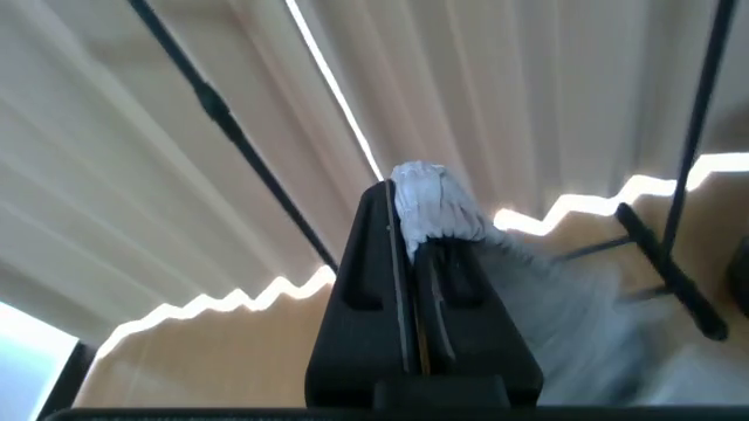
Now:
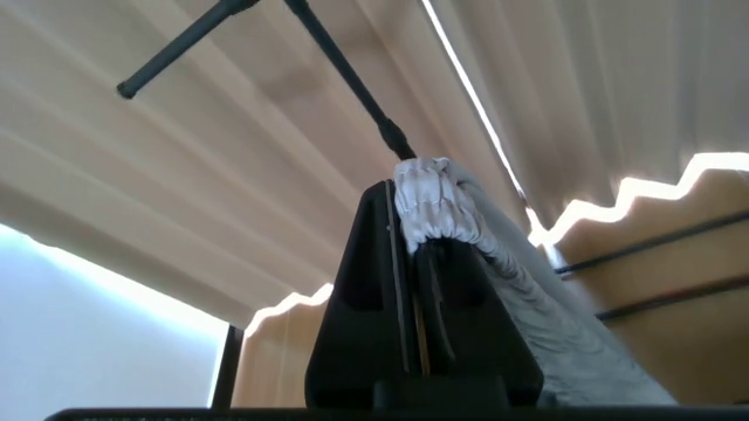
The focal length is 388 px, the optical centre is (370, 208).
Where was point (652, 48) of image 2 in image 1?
[508, 76]
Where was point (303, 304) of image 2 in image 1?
[173, 318]
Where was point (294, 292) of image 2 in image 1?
[164, 304]
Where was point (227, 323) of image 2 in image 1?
[76, 339]
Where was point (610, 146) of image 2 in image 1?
[480, 174]
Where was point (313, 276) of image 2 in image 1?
[185, 285]
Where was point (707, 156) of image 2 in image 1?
[571, 197]
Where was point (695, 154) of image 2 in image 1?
[561, 195]
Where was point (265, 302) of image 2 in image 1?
[128, 314]
